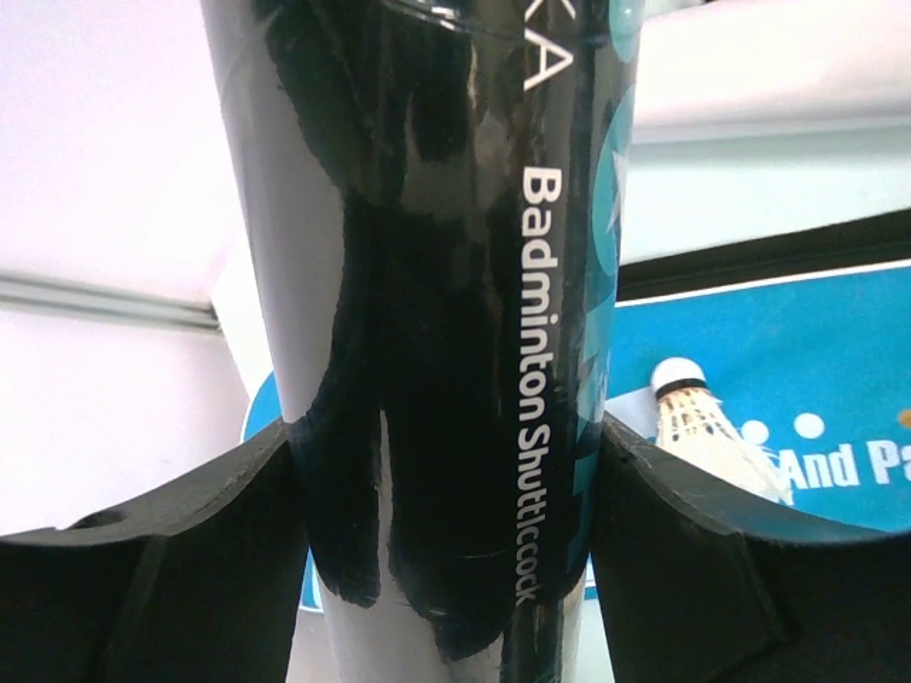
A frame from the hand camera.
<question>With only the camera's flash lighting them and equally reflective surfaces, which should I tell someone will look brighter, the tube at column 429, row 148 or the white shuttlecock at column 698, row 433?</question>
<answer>The tube.</answer>
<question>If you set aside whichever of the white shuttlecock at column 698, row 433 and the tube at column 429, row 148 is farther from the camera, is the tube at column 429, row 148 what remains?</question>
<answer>Yes.</answer>
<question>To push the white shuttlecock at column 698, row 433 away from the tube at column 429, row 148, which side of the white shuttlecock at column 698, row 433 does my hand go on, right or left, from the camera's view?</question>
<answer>Left.</answer>
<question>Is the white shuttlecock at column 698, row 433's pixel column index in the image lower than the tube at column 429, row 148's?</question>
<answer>No.</answer>
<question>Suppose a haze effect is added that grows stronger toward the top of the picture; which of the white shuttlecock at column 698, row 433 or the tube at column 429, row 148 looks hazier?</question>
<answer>The tube.</answer>
